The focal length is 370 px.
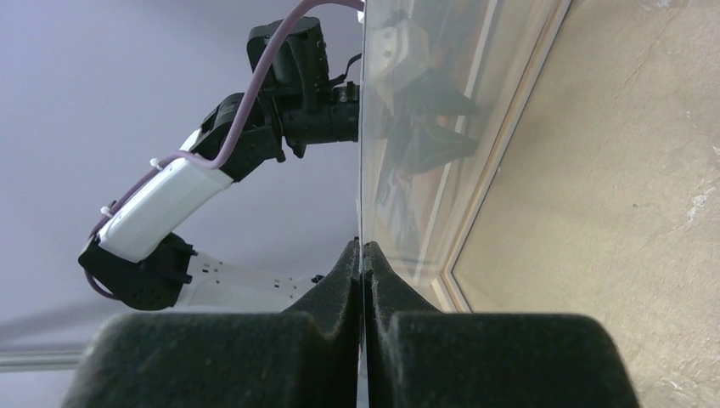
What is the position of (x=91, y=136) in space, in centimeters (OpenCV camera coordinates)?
(-54.3, -14.6, 71.7)

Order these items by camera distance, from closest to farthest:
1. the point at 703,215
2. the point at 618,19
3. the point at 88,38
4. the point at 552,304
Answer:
the point at 703,215 → the point at 618,19 → the point at 552,304 → the point at 88,38

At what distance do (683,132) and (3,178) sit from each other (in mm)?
997

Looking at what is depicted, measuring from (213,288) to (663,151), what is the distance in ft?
1.680

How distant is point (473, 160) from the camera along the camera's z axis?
1.276 ft

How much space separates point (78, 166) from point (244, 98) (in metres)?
0.599

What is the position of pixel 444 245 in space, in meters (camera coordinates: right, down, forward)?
(0.097, 0.043, 0.460)

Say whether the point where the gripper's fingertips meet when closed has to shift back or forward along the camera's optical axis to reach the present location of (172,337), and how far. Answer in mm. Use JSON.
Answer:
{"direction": "back", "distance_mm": 117}

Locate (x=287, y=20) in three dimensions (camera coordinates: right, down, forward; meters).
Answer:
(-0.067, -0.160, 0.310)

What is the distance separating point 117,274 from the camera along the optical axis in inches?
17.44

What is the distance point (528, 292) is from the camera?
32.8 centimetres

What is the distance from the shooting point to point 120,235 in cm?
42.2

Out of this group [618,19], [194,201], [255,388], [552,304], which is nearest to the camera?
[255,388]

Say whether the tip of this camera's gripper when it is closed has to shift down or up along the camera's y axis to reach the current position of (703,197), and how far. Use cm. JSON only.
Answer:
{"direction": "up", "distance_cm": 2.2}

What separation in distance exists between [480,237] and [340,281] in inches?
13.21

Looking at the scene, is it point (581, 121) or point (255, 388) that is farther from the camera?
point (581, 121)

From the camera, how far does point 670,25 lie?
0.732 ft

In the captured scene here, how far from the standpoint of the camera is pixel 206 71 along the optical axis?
748 millimetres

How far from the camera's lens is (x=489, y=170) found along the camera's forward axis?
0.389m

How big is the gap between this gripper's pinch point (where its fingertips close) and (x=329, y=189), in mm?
726

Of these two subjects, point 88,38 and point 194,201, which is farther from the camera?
point 88,38

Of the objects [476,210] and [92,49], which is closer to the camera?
[476,210]

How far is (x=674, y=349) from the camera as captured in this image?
21.0cm

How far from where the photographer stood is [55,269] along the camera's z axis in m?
0.759

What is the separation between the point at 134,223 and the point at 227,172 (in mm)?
134

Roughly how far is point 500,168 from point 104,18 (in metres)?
0.769

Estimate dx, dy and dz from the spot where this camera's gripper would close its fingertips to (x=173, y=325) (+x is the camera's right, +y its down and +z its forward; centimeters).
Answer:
(-1.6, -0.5, -11.6)
